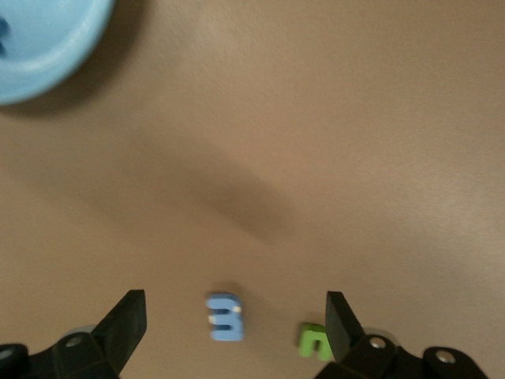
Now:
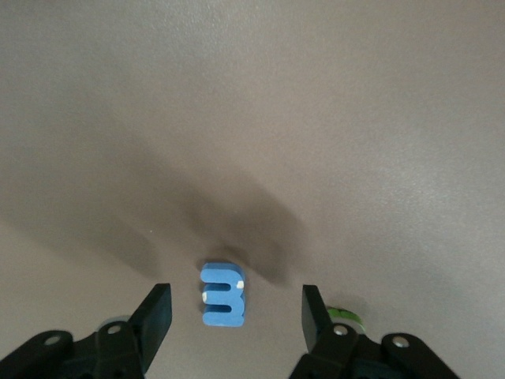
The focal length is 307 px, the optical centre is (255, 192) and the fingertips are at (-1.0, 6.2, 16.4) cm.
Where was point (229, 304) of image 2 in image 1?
[230, 324]
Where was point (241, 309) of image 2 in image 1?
[240, 328]
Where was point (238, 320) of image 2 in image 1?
[239, 336]
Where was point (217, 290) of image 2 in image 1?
[220, 314]
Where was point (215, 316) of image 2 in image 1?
[219, 333]
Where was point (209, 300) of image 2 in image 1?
[214, 321]
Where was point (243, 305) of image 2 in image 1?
[242, 325]
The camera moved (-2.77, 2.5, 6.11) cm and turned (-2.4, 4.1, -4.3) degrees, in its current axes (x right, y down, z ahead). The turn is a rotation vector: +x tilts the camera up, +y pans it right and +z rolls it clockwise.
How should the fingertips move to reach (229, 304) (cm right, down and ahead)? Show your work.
In image 1: (230, 324)
Lens distortion: small
Without the rotation = (230, 324) rotated by (2.4, -4.1, 4.3) degrees = (199, 307)
Disparity in x = 199 − 229 = -30 px
Pixels from centre = 199 − 255 = -56 px
Depth = (focal length × move right − pixels from centre × move ahead) ÷ disparity = (307 × (-2.77) − (-56) × 6.11) ÷ (-30) = (-850.39 − (-342.16)) ÷ (-30) = -508.23 ÷ (-30) = 16.9 cm
Right of the camera = (x − centre x) × depth ÷ focal length = (229 − 255) × 16.9 ÷ 307 = -1.4 cm
Down from the camera = (y − centre y) × depth ÷ focal length = (304 − 192) × 16.9 ÷ 307 = 6.2 cm
From the fingertips = (right, down, depth) − fingertips = (-1.4, 6.2, 16.9) − (-1.0, 6.2, 16.4) = (-0.4, 0.0, 0.5) cm
Between the fingers? yes
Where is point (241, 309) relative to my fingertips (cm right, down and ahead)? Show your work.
In image 1: (240, 328)
Lens distortion: small
Without the rotation = (240, 328) rotated by (2.4, -4.1, 4.3) degrees = (209, 312)
Disparity in x = 209 − 241 = -32 px
Pixels from centre = 209 − 255 = -46 px
Depth = (focal length × move right − pixels from centre × move ahead) ÷ disparity = (307 × (-2.77) − (-46) × 6.11) ÷ (-32) = (-850.39 − (-281.06)) ÷ (-32) = -569.33 ÷ (-32) = 17.8 cm
Right of the camera = (x − centre x) × depth ÷ focal length = (241 − 255) × 17.8 ÷ 307 = -0.8 cm
Down from the camera = (y − centre y) × depth ÷ focal length = (309 − 192) × 17.8 ÷ 307 = 6.8 cm
From the fingertips = (right, down, depth) − fingertips = (-0.8, 6.8, 17.8) − (-1.0, 6.2, 16.4) = (0.2, 0.6, 1.4) cm
Between the fingers? maybe
